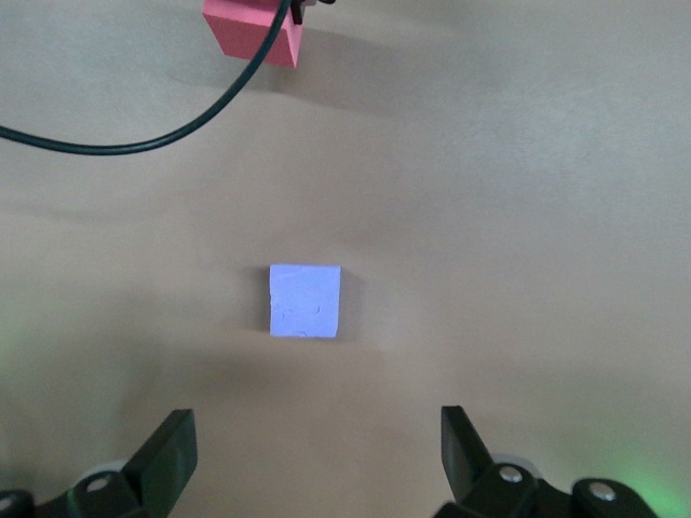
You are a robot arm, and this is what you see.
Question: Where in the image can you see a purple block?
Answer: (303,301)

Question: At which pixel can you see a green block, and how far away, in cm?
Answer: Not in view.

